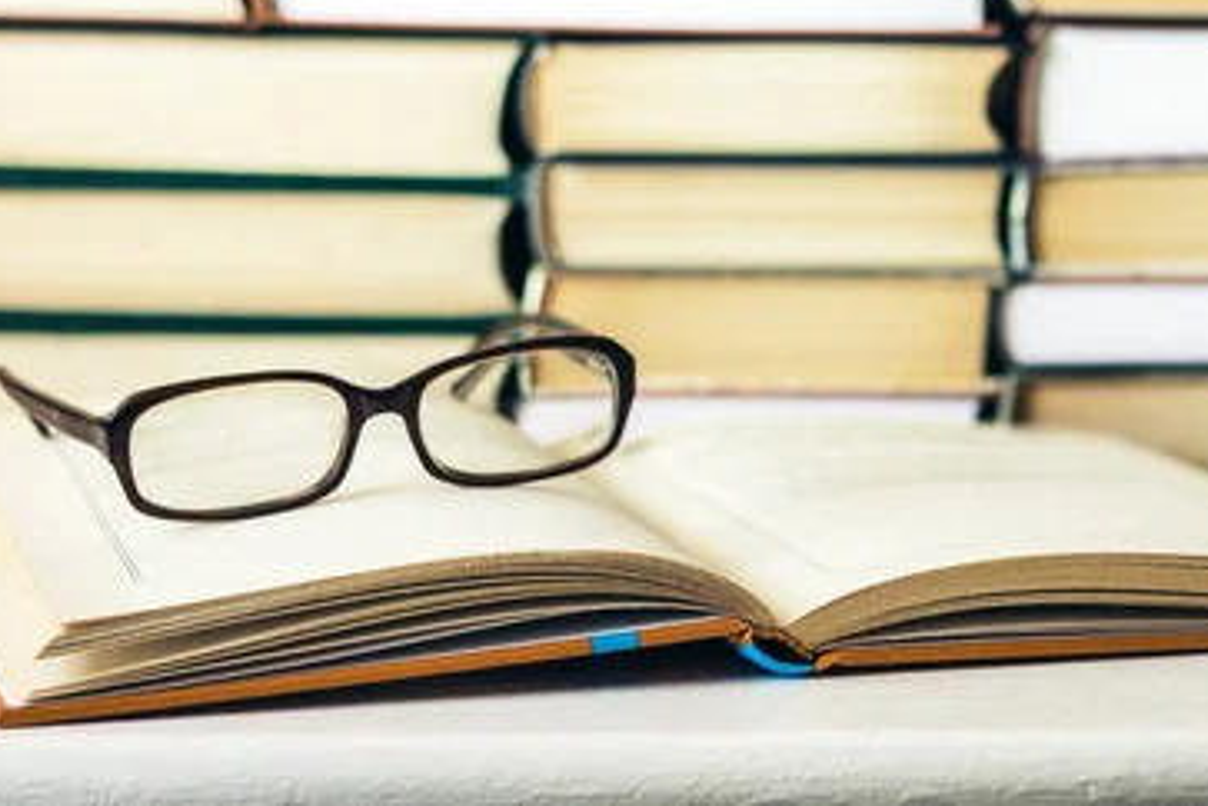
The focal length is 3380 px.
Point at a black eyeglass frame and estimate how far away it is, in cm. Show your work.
Position in the image: (354, 417)
Edges: (41, 431), (633, 384)
Apparent span = √((633 - 41)² + (431 - 384)²) = 594 px
Real span ≈ 14.4 cm
Depth = focal length · real span / apparent span = 3380 · 14.4 / 594 = 81.9 cm
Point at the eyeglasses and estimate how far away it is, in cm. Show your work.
Position in the image: (324, 417)
Edges: (44, 431), (630, 391)
Apparent span = √((630 - 44)² + (431 - 391)²) = 587 px
Real span ≈ 15.2 cm
Depth = focal length · real span / apparent span = 3380 · 15.2 / 587 = 87.5 cm
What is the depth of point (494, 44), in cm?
102.1
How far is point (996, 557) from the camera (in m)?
0.778
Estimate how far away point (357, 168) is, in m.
1.023
